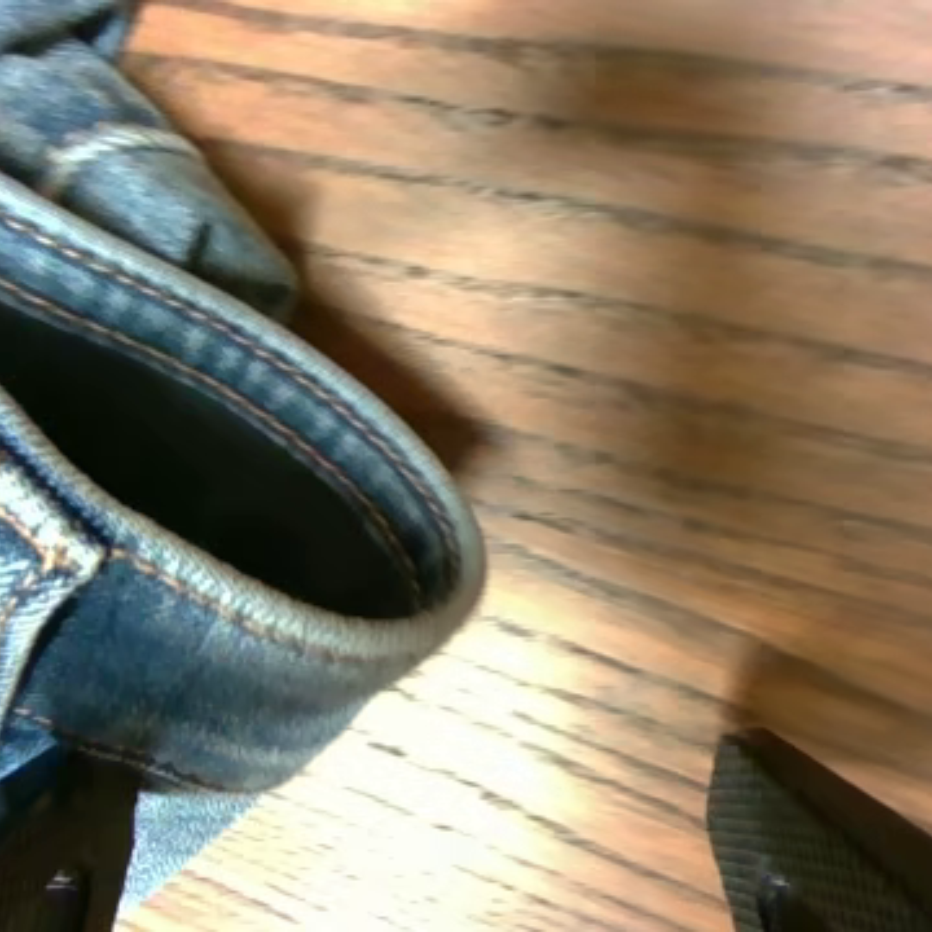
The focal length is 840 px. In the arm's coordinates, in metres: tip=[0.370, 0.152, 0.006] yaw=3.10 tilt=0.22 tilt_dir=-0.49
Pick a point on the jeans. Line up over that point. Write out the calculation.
Jeans: pixel (19, 513)
Where the gripper would land: (445, 691)
Error right in the picture ≈ -0.031 m
Error up in the picture ≈ 0.036 m
Picture right, in the arm's axes = (cos(yaw), sin(yaw)) = (cos(3.10), sin(3.10)) = (-0.999, 0.042)
Picture up, in the arm's axes = (-sin(yaw), cos(yaw)) = (-0.042, -0.999)
Move = error right × picture right + error up × picture up = -0.031 × (-0.999, 0.042) + 0.036 × (-0.042, -0.999) = (0.029, -0.037) m
New position = tip + move = (0.370, 0.152) + (0.029, -0.037) = (0.399, 0.115) m
Distance to move = √(0.029² + (-0.037)²) = 0.047 m
Already lined up (within 0.02 m)? 0.047 ≥ 0.02, so no
